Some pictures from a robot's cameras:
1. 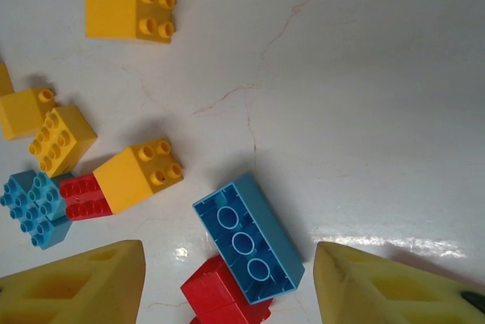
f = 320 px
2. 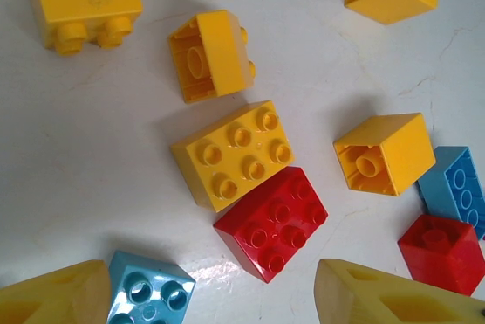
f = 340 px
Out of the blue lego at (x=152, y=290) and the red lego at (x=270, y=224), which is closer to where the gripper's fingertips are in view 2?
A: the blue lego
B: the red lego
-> A: the blue lego
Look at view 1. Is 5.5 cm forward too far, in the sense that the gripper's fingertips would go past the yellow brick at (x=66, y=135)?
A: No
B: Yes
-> A: No
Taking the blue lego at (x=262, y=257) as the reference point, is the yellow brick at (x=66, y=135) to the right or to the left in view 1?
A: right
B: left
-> B: left
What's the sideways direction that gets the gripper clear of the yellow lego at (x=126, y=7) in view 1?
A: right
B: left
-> A: right
